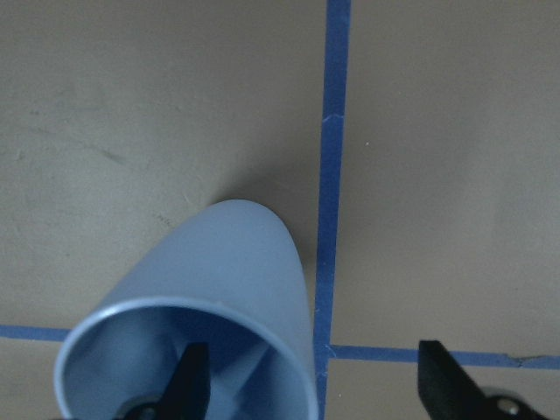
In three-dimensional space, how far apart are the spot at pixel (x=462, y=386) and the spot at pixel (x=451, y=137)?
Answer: 11.0 cm.
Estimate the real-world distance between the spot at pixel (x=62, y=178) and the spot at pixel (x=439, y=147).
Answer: 18.6 cm.
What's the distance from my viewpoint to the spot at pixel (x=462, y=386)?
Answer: 11.6 cm.
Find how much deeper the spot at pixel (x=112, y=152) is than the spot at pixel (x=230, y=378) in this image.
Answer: 2.8 cm.
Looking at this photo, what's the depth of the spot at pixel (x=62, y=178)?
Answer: 20.5 cm.
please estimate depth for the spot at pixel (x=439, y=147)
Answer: 18.6 cm.
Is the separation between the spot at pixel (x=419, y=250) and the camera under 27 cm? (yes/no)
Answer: Yes.
